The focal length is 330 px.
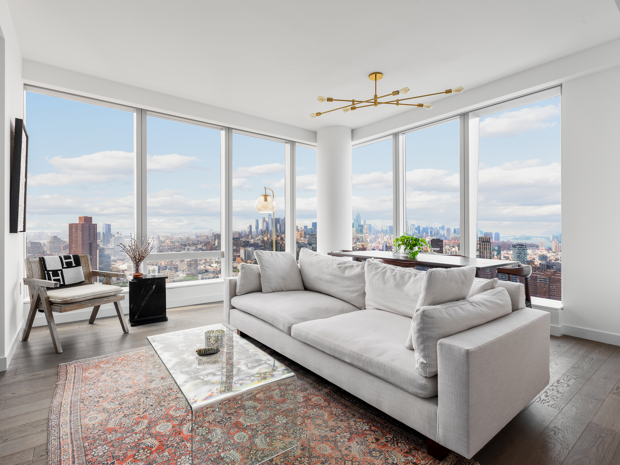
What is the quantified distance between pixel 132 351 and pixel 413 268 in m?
2.66

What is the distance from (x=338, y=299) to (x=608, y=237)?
2681 mm

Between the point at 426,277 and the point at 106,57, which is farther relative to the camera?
the point at 106,57

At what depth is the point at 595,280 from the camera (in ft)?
11.1

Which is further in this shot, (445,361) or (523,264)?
(523,264)

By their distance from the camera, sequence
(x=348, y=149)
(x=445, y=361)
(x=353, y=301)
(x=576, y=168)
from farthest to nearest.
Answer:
(x=348, y=149)
(x=576, y=168)
(x=353, y=301)
(x=445, y=361)

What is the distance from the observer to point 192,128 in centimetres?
487

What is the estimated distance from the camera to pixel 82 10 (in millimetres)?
2651

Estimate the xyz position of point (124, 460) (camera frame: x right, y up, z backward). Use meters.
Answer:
(-0.85, -1.05, -1.51)

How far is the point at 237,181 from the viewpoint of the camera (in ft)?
17.4

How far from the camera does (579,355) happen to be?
2.94 metres

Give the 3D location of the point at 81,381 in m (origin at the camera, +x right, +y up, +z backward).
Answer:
(-1.61, -1.04, -2.29)

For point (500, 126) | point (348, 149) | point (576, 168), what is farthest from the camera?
point (348, 149)

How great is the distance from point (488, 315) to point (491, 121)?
3.47 m

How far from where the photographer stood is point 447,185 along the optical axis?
15.8ft

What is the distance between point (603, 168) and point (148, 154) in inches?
204

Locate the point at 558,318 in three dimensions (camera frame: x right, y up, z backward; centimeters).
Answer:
(256, -89, -353)

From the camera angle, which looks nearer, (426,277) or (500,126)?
(426,277)

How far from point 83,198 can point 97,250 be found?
2.17 ft

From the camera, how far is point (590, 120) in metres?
3.41

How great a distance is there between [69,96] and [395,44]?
3.75 m

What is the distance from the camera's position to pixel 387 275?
260 cm

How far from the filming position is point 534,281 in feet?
13.3
